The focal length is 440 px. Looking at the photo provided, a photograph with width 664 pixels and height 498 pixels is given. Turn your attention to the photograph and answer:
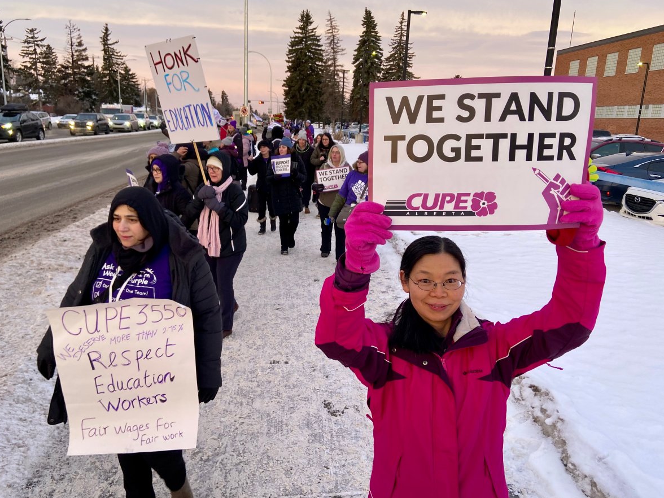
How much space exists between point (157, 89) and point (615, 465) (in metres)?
4.58

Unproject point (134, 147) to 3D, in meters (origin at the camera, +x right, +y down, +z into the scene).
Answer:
(-12.10, -6.20, 27.19)

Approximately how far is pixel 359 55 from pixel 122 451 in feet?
206

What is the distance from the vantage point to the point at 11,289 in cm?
534

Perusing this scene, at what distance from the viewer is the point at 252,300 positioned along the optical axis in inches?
224

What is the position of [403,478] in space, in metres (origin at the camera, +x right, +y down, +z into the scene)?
(0.27, 0.85, 1.64)

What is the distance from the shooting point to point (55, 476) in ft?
9.09

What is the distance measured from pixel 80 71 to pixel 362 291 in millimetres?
90275

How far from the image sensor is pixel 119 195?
2.34 metres

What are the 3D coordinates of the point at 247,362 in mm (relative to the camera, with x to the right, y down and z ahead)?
(-800, 1073, 4209)

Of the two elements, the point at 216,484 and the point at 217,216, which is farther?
the point at 217,216

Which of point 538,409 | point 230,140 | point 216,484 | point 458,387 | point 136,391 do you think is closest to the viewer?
point 458,387

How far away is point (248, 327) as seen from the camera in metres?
4.91

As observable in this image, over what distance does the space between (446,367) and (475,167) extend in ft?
2.76

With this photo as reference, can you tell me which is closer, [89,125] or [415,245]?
[415,245]

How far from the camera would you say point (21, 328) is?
4440mm

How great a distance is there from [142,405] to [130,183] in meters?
3.02

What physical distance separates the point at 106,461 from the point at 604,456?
3152mm

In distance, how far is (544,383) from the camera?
3.49 m

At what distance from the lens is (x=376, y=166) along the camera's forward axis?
6.06 ft

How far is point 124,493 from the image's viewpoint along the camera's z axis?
2.70 metres

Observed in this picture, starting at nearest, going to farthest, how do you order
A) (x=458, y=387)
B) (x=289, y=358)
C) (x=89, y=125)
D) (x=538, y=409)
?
(x=458, y=387), (x=538, y=409), (x=289, y=358), (x=89, y=125)

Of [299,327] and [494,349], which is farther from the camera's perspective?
[299,327]
